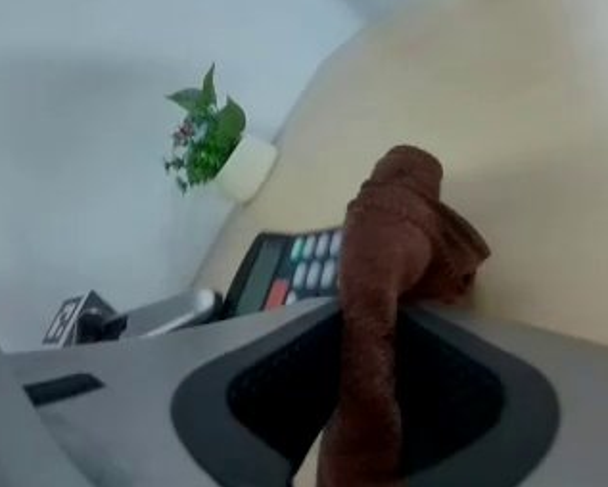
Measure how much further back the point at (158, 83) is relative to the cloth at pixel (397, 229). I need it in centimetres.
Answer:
Around 46.1 cm.
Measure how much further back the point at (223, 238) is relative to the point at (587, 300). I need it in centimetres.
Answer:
Around 48.8 cm.
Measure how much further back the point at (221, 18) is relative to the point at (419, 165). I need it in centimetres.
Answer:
Around 51.8 cm.
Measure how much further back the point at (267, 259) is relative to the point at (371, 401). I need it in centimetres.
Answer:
Around 13.8 cm.
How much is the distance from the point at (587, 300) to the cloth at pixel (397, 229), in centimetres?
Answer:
Around 8.2 cm.
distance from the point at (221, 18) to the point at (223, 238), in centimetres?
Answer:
Around 58.0 cm.
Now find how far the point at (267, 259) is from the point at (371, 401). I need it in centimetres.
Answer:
Around 15.3 cm.
